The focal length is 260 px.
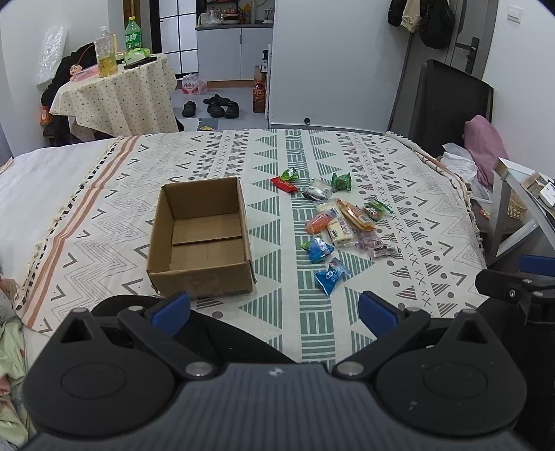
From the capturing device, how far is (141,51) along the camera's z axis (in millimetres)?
779

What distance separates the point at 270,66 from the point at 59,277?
1.770 meters

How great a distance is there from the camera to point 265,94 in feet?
6.236

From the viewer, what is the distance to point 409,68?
4.369 ft

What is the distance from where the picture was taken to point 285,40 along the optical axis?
1351mm

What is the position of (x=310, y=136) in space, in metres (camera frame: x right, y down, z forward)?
(0.118, -0.319, 0.823)

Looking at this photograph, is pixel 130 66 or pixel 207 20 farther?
pixel 207 20

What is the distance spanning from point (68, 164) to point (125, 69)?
43.2cm

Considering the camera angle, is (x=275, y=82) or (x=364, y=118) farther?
(x=364, y=118)

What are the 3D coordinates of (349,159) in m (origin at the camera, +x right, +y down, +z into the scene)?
(0.222, -0.213, 0.732)

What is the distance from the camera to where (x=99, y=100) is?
2.424 ft

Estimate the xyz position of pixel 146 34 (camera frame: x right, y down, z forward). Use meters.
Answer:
(-1.630, -2.496, 2.248)

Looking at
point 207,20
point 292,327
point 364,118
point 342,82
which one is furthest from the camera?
point 207,20

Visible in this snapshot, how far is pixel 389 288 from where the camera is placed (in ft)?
1.422

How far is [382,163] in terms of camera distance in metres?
0.723

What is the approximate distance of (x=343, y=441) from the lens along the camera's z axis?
0.119 ft

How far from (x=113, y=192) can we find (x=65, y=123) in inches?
38.78

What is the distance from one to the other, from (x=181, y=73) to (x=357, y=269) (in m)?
3.443

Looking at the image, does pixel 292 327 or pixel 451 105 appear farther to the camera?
pixel 451 105

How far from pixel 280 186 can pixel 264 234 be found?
161 mm

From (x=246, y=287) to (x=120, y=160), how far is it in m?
0.649

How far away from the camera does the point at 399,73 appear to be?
4.675 feet

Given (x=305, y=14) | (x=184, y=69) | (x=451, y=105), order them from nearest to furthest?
1. (x=451, y=105)
2. (x=305, y=14)
3. (x=184, y=69)
